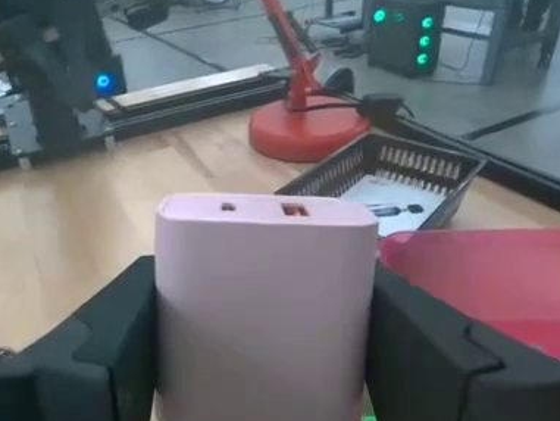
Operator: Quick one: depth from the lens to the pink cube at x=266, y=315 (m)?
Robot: around 0.085 m
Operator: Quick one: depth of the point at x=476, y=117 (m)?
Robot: around 2.886 m
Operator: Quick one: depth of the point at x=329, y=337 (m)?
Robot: around 0.087 m
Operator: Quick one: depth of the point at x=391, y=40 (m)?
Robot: around 3.763 m
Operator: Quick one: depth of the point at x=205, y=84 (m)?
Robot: around 0.781 m
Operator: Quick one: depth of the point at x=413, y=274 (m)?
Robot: around 0.323 m
